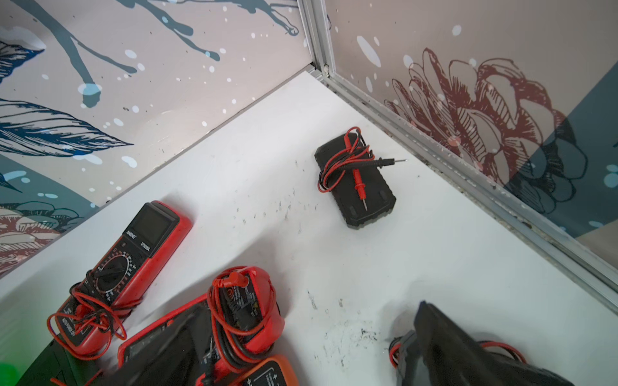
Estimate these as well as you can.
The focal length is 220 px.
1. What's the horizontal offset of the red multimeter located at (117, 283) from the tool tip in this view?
26.2 cm left
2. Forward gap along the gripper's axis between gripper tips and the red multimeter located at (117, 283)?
roughly 14.4 cm
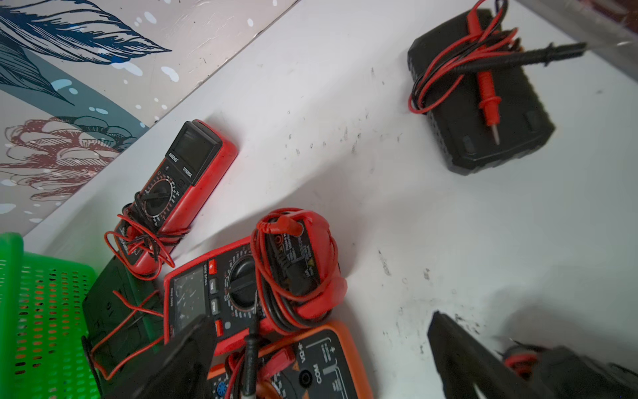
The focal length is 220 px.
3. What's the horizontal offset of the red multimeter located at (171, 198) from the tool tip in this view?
18.5 cm left
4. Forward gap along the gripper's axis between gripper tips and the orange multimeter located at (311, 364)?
roughly 3.3 cm
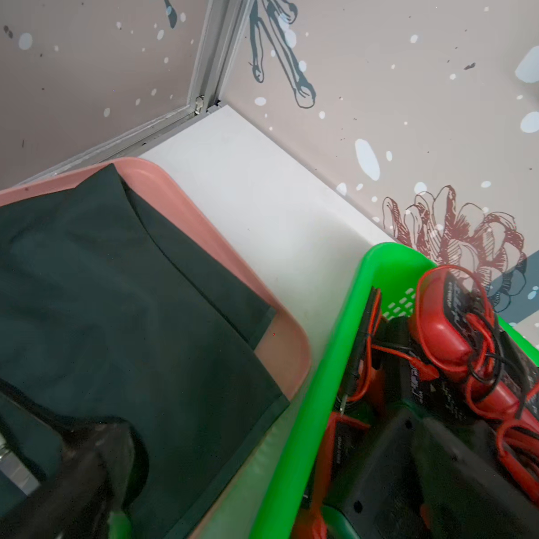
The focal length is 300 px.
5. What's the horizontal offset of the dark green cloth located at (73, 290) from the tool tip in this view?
14.7 cm left
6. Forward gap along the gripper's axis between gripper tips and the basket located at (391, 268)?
roughly 18.1 cm
